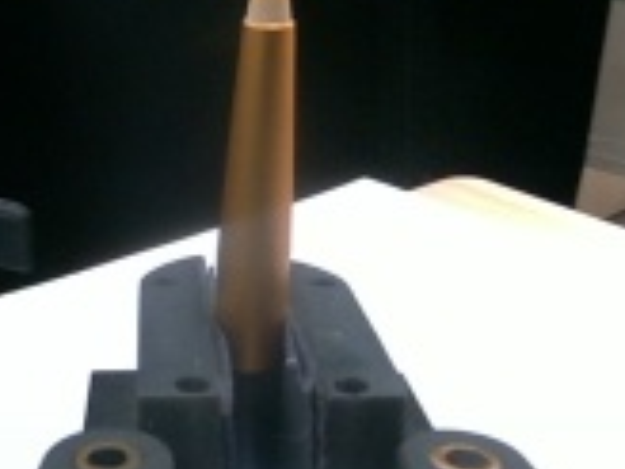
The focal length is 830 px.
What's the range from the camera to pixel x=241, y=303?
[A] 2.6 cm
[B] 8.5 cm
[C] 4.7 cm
B
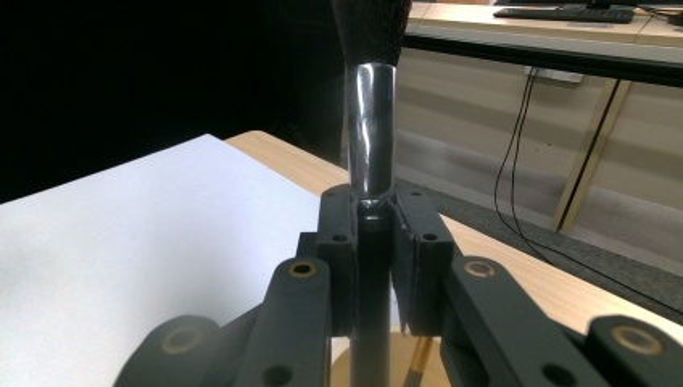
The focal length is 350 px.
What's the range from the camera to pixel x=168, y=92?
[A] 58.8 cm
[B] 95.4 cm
B
